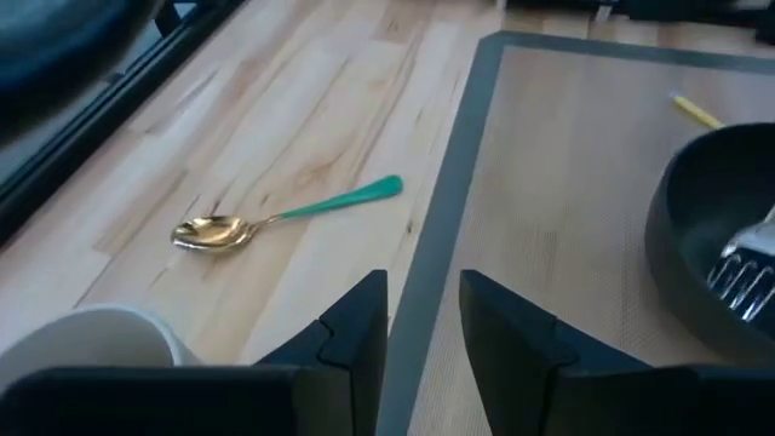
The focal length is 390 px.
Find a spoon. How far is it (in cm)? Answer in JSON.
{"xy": [282, 218], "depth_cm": 30.0}
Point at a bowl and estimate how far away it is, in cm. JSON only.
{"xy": [702, 224], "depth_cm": 26.1}
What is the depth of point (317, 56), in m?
0.411
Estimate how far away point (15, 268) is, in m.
0.293
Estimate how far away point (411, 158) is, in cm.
32.5
